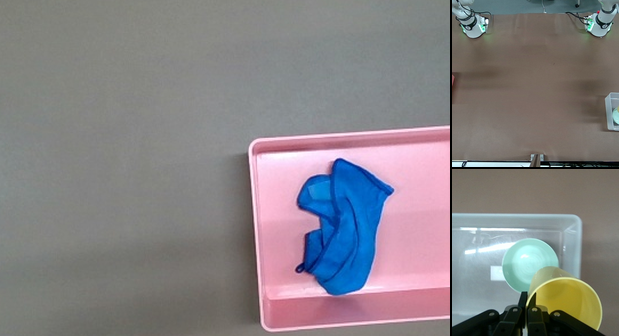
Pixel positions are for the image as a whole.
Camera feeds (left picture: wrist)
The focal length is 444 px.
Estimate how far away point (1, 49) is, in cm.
60.9
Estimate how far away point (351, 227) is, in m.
0.61
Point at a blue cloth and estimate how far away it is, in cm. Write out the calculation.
Location: (342, 231)
Edges: (320, 284), (354, 164)
Size in pixels = √((354 − 320)² + (284 − 164)²) = 125 px
Physical size ≈ 17.4 cm
Depth = focal length × physical size / size in pixels = 444 × 17.4 / 125 = 61.8 cm
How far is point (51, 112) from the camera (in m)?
0.62
